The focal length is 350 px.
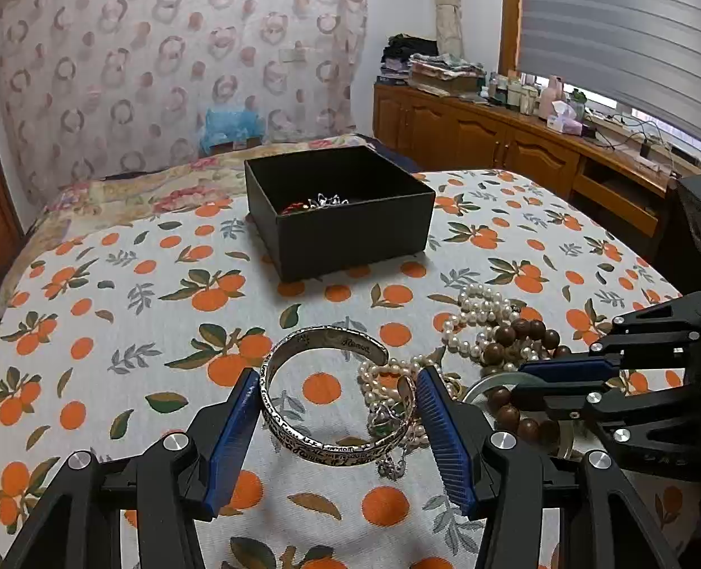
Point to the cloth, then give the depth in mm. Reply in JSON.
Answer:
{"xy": [116, 310], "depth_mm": 219}

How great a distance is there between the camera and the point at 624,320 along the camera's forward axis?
157 millimetres

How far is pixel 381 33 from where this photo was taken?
1872 millimetres

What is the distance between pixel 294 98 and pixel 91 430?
2.17 meters

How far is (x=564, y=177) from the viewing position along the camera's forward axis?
115.0 cm

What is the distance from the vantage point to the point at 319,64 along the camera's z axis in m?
1.83

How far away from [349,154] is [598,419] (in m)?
0.32

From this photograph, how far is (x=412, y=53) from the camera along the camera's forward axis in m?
1.79

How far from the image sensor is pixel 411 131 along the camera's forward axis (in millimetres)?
1942

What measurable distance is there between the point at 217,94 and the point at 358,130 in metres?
1.00

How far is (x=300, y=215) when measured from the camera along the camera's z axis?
0.723ft

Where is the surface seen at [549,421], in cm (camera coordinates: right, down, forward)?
(11.5, 7.9, 16.5)

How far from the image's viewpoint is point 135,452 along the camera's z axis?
0.14m

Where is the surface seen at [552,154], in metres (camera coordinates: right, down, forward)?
(0.829, -0.530, 1.169)

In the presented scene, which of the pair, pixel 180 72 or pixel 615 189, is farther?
pixel 180 72

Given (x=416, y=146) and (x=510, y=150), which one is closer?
(x=510, y=150)

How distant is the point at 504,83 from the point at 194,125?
1.80 meters

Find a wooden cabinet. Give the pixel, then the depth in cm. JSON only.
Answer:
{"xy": [516, 137], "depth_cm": 130.8}

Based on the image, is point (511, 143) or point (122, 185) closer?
point (122, 185)

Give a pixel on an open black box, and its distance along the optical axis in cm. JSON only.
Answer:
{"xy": [341, 212], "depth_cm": 23.2}

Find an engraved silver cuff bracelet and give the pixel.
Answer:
(327,400)
